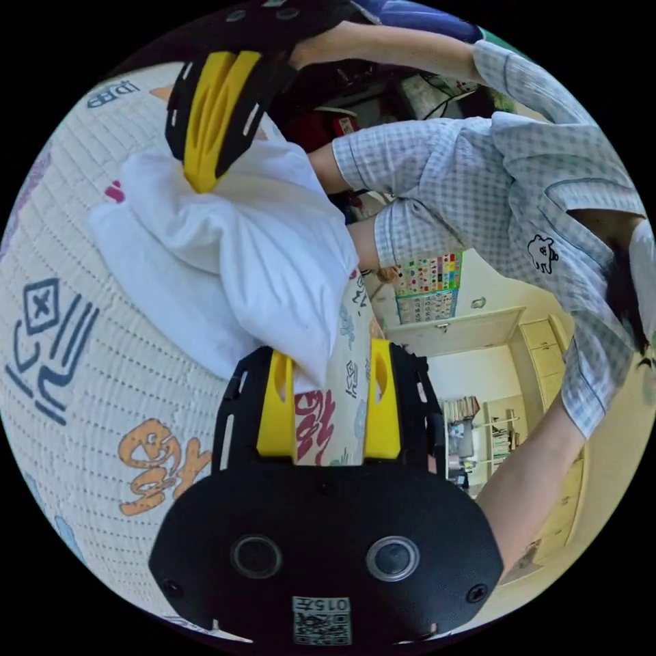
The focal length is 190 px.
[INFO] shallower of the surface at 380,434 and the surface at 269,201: The surface at 380,434
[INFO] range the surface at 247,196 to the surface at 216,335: 11.4 cm
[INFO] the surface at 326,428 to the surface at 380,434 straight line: 12.6 cm
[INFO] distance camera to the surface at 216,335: 9.7 cm
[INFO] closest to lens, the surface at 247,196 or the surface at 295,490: The surface at 295,490
